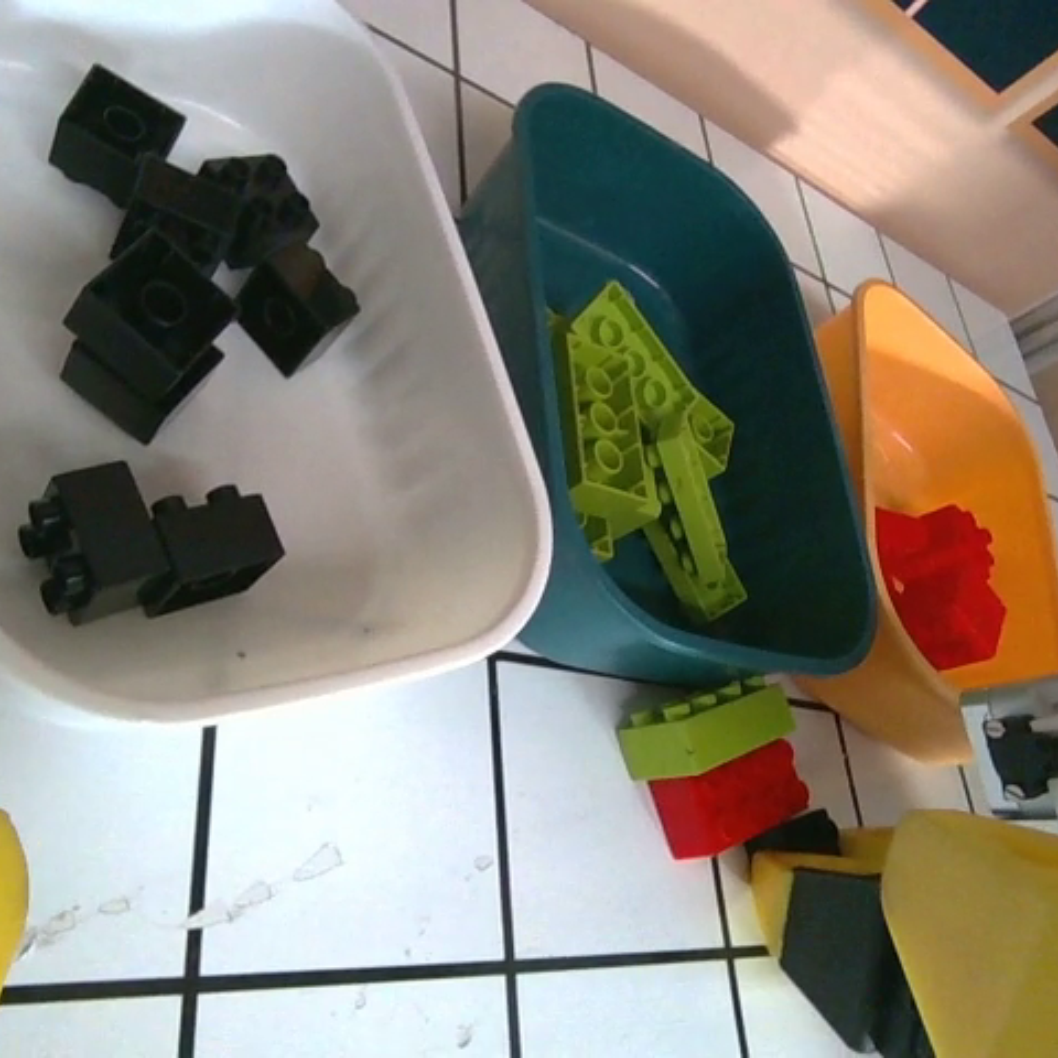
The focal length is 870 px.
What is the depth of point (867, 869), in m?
0.294
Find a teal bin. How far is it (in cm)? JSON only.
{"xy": [591, 199], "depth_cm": 40.5}
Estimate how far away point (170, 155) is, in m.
0.307
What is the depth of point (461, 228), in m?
0.372
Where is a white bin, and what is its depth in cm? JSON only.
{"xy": [386, 457], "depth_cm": 30.2}
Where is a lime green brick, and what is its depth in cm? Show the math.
Location: (710, 728)
Edges: (694, 694), (717, 766)
Size in the image = sqrt((717 - 694)**2 + (766 - 694)**2) = 76 px
Physical size ~ 2.6 cm
Distance from the camera = focal length * physical size / size in the image = 870 * 2.6 / 76 = 29.8 cm
